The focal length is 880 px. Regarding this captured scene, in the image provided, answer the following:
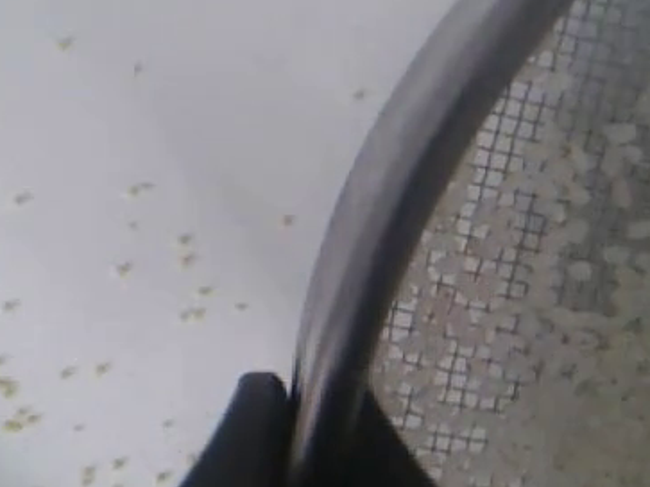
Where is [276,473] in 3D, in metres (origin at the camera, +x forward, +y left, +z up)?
(0.091, 0.005, -0.023)

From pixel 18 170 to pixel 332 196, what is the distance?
0.173 feet

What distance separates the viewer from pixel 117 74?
14.3cm

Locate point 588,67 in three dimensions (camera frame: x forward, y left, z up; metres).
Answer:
(0.137, -0.040, 0.027)

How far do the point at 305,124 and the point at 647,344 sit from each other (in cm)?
6.6

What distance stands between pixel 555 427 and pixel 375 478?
0.221ft

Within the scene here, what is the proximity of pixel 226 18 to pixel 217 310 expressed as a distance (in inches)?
1.96

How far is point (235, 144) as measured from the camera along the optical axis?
0.483ft

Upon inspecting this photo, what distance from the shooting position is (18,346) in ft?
0.49

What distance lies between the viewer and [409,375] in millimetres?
145

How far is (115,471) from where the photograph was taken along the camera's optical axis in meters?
0.16

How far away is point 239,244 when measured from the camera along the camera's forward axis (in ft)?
0.50

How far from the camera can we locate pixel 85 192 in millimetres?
146

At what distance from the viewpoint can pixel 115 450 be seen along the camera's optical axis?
157 mm

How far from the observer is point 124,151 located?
0.478ft

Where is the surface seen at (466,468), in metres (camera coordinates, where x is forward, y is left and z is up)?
(0.147, -0.023, -0.037)

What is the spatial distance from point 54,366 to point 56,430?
0.01 meters

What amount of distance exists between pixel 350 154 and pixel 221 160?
2.2 centimetres
